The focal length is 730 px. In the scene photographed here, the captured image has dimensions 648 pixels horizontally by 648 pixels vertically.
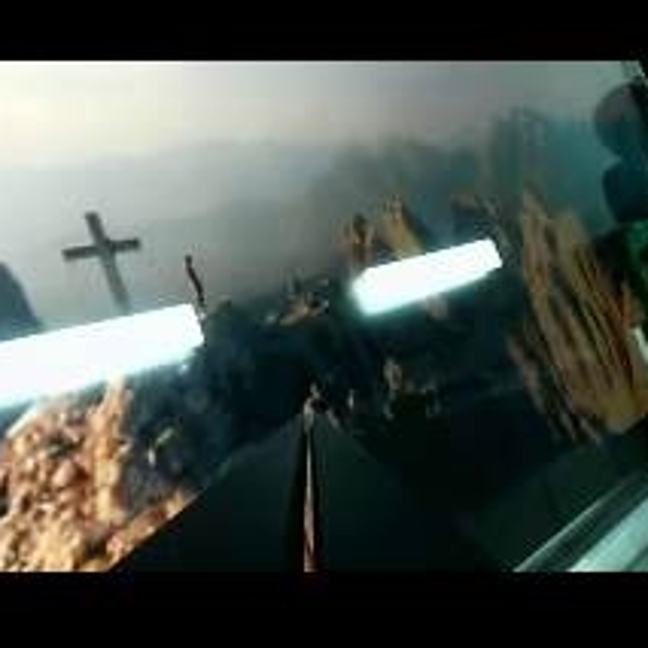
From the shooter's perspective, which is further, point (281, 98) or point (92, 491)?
point (281, 98)

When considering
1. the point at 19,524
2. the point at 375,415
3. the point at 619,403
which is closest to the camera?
the point at 19,524

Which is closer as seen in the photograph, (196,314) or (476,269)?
(196,314)

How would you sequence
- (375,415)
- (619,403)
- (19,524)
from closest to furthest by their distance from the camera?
(19,524)
(375,415)
(619,403)

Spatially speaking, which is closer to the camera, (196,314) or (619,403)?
(196,314)

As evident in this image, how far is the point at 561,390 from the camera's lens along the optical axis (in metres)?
0.771

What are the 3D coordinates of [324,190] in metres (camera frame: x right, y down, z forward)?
(0.000, -0.118, 0.644)

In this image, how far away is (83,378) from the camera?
47.8cm

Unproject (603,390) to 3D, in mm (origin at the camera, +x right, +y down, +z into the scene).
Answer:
(312, 75, 823)

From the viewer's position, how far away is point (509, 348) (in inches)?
29.04

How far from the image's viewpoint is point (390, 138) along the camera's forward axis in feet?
2.323

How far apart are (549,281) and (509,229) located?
78mm

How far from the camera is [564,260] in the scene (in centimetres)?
85.2

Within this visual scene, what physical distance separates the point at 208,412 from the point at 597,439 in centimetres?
46.3

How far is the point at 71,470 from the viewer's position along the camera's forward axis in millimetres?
456

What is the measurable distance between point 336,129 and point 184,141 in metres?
0.159

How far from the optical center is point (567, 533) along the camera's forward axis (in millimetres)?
707

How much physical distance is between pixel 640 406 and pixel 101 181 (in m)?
0.662

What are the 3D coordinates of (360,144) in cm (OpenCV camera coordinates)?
(3.4, -16.6, 67.7)

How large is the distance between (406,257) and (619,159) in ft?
1.632

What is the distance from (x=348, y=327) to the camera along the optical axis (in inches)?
24.20

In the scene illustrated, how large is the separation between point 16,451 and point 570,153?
2.489 feet

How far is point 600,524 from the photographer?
738 millimetres
